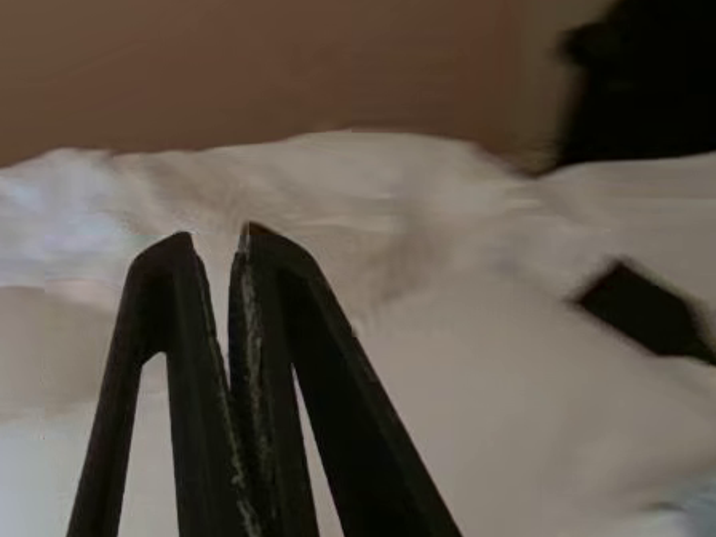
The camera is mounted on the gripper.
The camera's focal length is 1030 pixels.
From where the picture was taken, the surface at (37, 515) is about eighty-seven centimetres away.
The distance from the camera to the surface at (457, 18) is two hundred forty-four centimetres.
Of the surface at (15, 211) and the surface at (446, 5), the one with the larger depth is the surface at (446, 5).
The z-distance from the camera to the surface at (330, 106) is two hundred fifty-one centimetres.
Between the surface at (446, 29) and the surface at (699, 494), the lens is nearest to the surface at (699, 494).
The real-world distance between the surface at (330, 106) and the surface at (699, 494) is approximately one hundred seventy-nine centimetres.
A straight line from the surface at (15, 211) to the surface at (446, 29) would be one hundred twenty centimetres long.
